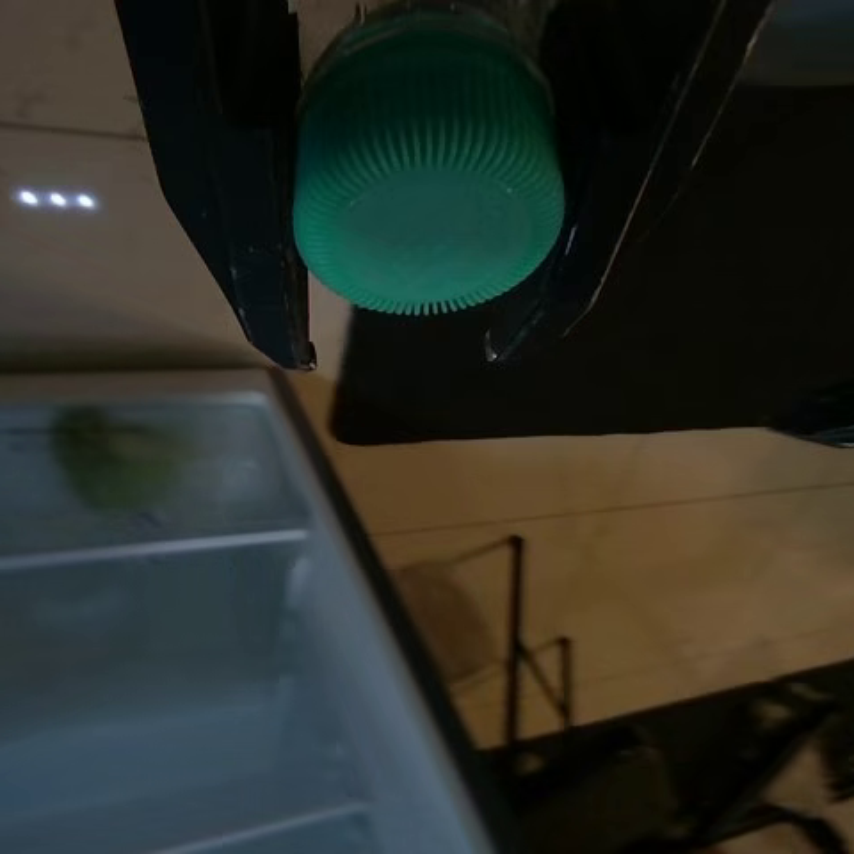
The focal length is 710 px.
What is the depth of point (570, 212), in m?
0.078
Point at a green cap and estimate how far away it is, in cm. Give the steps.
Pixel: (429, 194)
Edge pixels: (296, 159), (557, 159)
Apparent span = 557 - 296 = 261 px
True span ≈ 2.7 cm
Depth = focal length · true span / apparent span = 710 · 2.7 / 261 = 7.3 cm
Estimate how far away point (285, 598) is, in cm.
75.7
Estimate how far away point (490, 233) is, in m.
0.075
